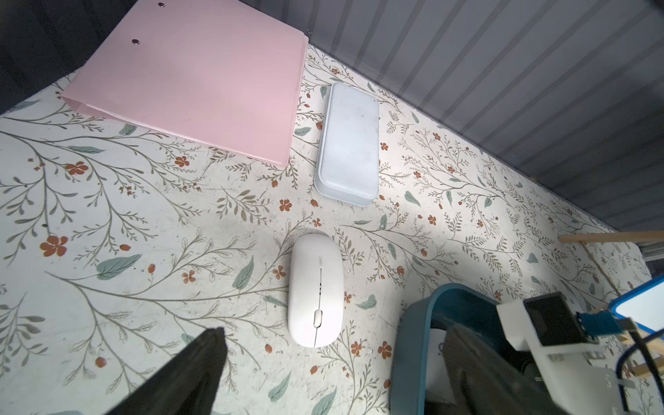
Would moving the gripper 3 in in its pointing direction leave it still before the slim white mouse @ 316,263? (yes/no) yes
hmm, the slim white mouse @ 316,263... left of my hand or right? left
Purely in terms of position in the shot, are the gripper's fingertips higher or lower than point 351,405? higher
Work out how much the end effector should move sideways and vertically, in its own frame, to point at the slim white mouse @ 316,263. left by 0.6 in / down by 2.9 in
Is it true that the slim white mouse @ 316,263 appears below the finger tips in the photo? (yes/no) no
